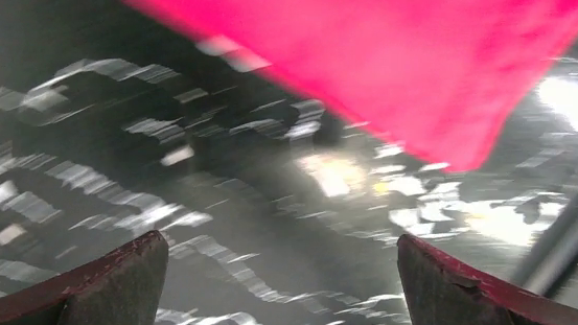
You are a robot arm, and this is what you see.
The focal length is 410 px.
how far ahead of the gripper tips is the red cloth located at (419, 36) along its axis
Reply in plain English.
The remaining forward travel before the fingers are even with the red cloth is 0.078 metres.

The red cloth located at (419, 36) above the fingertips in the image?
Yes.

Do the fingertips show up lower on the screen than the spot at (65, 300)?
No.

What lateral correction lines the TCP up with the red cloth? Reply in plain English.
Relative to the jaws, the side-to-side position of the red cloth is 0.056 metres right.

